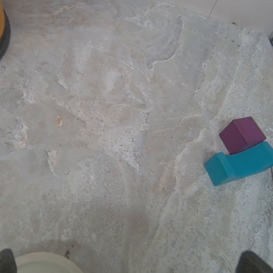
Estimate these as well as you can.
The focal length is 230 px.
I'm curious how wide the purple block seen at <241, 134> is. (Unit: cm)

About 4.3 centimeters.

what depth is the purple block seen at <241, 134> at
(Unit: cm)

About 25.3 centimeters.

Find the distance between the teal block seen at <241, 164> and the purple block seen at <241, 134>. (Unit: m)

About 0.031 meters.

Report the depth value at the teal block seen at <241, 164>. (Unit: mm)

About 246 millimeters.

